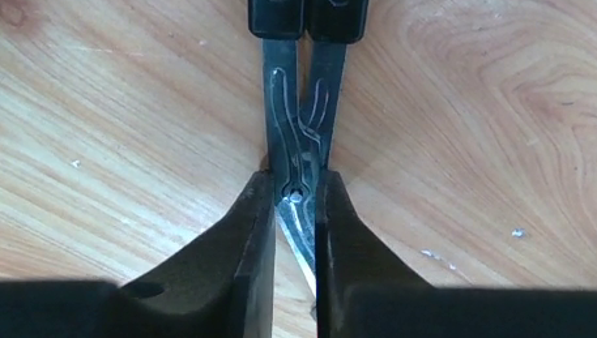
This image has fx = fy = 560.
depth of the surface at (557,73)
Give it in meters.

0.129 meters from the camera.

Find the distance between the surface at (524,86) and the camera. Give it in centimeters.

It's roughly 13.1 centimeters from the lens.

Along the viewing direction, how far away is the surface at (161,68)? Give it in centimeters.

13.5 centimeters.

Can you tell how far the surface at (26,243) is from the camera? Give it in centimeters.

About 17.2 centimeters.

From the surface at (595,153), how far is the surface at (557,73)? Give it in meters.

Best guess: 0.027 meters.

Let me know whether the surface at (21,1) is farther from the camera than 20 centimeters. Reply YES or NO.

NO

